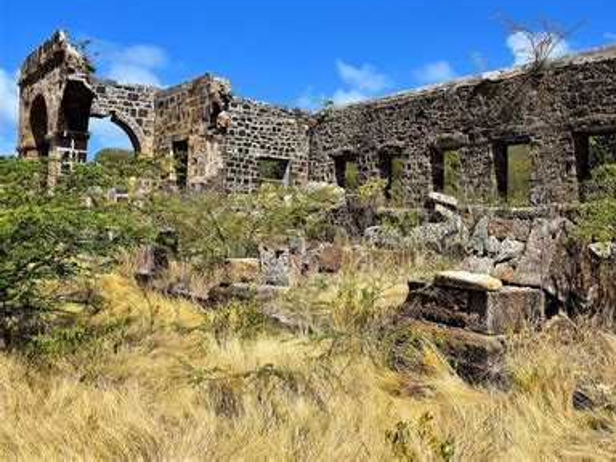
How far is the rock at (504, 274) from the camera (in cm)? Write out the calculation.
Edge pixels: (494, 267), (512, 279)
Physical span ≈ 19.5 cm
Apparent span = sqrt((512 - 494)^2 + (279 - 267)^2) = 22 px
Focal length ≈ 610 px
Distance = focal length * physical span / apparent span = 610 * 19.5 / 22 = 540.7 cm
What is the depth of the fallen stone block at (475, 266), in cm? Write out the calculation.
Edge pixels: (460, 263), (494, 267)
Physical span ≈ 32.4 cm
Apparent span = sqrt((494 - 460)^2 + (267 - 263)^2) = 34 px
Distance = focal length * physical span / apparent span = 610 * 32.4 / 34 = 581.3 cm
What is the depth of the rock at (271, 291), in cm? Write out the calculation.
Edge pixels: (256, 290), (288, 290)
Physical span ≈ 32.7 cm
Apparent span = 288 - 256 = 32 px
Distance = focal length * physical span / apparent span = 610 * 32.7 / 32 = 623.3 cm
